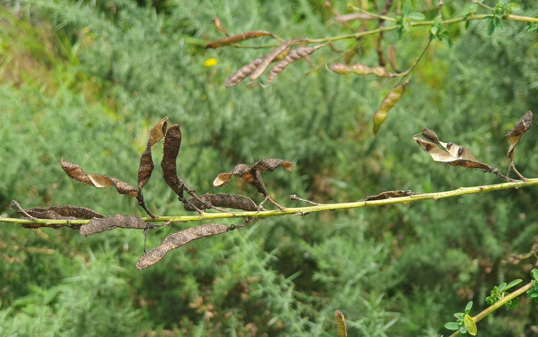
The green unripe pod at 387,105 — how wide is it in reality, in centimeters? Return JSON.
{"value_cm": 0.4}
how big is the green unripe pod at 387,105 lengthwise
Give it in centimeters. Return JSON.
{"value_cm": 2.1}
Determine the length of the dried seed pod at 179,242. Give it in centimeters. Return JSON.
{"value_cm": 2.3}
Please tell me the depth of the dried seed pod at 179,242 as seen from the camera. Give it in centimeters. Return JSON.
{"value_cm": 12.3}
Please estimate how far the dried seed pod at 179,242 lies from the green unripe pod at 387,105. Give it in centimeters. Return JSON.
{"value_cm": 9.2}
